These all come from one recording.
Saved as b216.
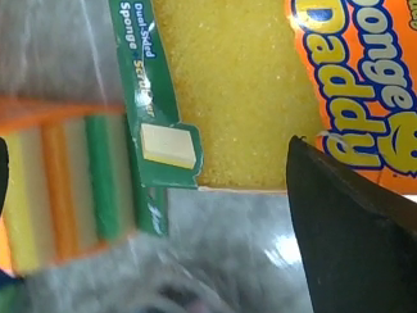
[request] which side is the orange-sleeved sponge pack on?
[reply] right
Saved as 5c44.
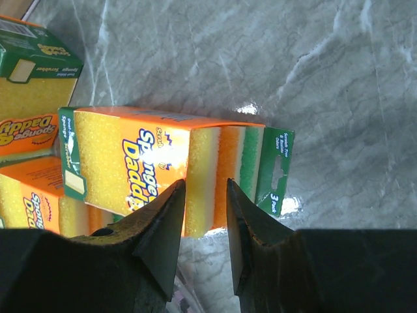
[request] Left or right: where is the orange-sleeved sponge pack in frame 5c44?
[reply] left
